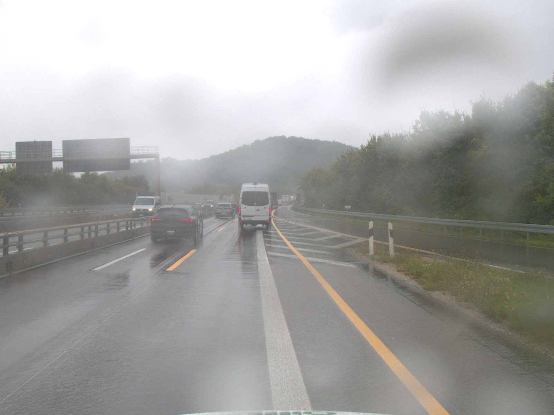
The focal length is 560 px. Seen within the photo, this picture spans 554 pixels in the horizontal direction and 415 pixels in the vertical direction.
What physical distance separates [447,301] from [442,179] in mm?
31219

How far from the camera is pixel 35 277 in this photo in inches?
488

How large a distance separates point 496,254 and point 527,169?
63.1 ft

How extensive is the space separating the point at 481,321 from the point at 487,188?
2884 centimetres

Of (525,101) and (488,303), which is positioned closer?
(488,303)

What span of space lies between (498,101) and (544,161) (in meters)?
6.66

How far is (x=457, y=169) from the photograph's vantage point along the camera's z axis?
3797 cm

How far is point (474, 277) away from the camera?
1046 cm

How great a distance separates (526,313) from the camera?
7530mm

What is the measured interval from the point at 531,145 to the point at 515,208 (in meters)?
3.97

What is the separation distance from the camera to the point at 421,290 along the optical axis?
10399mm

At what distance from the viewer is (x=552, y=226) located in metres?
22.5

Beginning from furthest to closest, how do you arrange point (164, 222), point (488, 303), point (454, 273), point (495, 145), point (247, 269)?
point (495, 145)
point (247, 269)
point (164, 222)
point (454, 273)
point (488, 303)

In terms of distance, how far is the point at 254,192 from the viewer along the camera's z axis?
32184mm

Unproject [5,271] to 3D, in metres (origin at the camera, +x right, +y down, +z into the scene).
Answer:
(-5.50, 1.25, 11.17)

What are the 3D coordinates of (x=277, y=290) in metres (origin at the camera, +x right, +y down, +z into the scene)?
(0.01, 1.42, 10.02)

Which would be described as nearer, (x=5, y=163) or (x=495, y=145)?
(x=495, y=145)

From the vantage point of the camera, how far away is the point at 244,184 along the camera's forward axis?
106 ft

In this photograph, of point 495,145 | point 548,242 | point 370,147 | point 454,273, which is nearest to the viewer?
point 454,273

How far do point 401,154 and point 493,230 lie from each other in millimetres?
16321

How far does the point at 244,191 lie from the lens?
32261 mm

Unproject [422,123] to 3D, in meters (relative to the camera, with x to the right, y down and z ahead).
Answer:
(12.42, -6.81, 47.87)

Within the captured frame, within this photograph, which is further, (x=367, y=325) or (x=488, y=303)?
(x=488, y=303)
